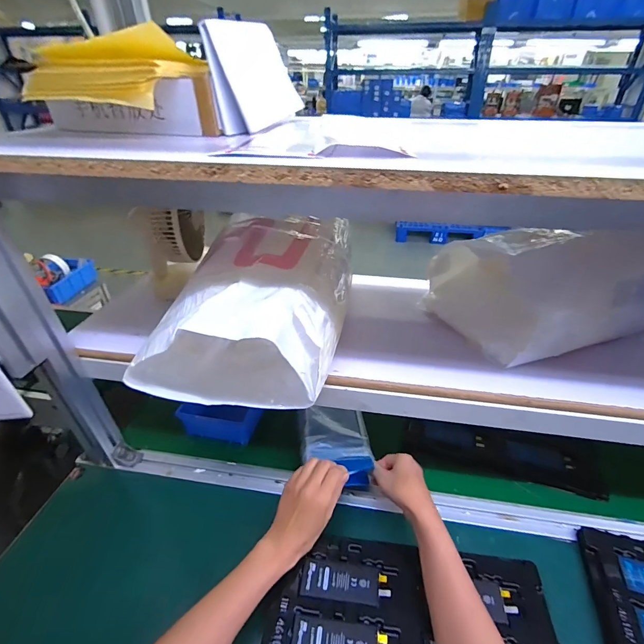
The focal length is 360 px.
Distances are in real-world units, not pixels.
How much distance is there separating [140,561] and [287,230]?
66.3 centimetres

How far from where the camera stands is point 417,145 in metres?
0.469

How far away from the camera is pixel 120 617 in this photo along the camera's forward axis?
0.637 m

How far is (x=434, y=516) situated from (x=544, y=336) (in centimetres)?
26.3

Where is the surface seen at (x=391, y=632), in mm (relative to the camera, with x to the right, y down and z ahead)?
(81, 356, 400)

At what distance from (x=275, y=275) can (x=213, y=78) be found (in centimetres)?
21.6

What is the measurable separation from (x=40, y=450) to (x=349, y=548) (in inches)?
36.67

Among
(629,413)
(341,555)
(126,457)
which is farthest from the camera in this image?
(126,457)

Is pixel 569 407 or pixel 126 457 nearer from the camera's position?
pixel 569 407

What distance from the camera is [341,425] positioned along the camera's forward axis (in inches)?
24.79

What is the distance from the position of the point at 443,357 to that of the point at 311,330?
260mm

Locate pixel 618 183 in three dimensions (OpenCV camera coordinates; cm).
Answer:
(21.3, -9.9, 24.9)

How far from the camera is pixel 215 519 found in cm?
74.8

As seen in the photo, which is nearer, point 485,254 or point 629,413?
point 629,413

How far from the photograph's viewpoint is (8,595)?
53.8 centimetres

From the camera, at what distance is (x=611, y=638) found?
40.1cm

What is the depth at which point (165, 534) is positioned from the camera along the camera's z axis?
0.702m

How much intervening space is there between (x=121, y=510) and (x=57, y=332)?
0.362m

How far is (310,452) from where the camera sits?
1.941 feet

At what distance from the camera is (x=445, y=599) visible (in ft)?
1.212

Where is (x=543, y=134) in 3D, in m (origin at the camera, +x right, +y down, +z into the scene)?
(0.321, -0.270, 0.508)

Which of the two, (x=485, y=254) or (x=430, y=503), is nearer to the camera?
(x=430, y=503)

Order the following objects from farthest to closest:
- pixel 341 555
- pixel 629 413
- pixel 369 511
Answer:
pixel 369 511 → pixel 341 555 → pixel 629 413
